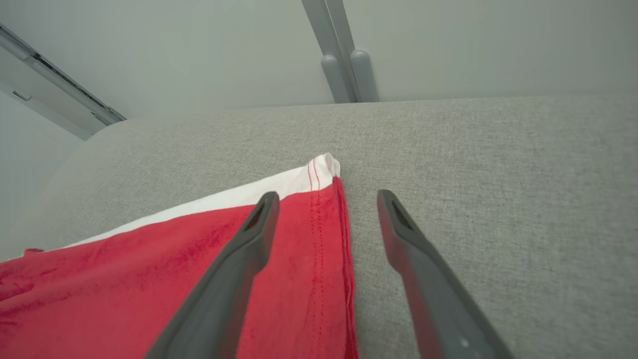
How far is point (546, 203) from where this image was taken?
0.421 ft

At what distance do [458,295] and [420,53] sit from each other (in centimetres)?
50.3

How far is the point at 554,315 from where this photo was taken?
0.333 feet

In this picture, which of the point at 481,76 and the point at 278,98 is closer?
the point at 481,76

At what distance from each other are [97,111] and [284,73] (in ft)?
3.062

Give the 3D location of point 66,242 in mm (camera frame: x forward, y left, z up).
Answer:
(274, 296, -74)

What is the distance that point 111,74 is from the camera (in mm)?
811

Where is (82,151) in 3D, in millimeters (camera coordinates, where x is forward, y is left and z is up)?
(440, 438, 51)

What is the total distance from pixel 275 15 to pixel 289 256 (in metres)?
0.505

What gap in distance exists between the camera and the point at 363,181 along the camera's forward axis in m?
0.176

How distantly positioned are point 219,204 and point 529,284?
0.634 feet

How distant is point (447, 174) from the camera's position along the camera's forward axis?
0.158m

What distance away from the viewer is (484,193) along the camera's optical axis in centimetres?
14.3

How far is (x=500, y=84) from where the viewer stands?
0.461m

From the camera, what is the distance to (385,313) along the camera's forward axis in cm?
12.4

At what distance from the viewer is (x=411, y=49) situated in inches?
18.06

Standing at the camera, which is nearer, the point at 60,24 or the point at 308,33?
the point at 308,33

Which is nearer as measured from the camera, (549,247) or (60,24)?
(549,247)

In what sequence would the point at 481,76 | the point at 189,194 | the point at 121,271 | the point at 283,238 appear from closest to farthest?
the point at 283,238 < the point at 121,271 < the point at 189,194 < the point at 481,76

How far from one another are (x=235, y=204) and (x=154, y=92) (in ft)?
2.890

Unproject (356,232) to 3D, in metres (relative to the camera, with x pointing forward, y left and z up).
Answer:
(0.154, -0.024, -0.034)

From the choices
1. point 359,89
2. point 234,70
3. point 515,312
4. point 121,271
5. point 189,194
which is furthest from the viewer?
point 234,70

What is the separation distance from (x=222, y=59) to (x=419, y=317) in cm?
70.8
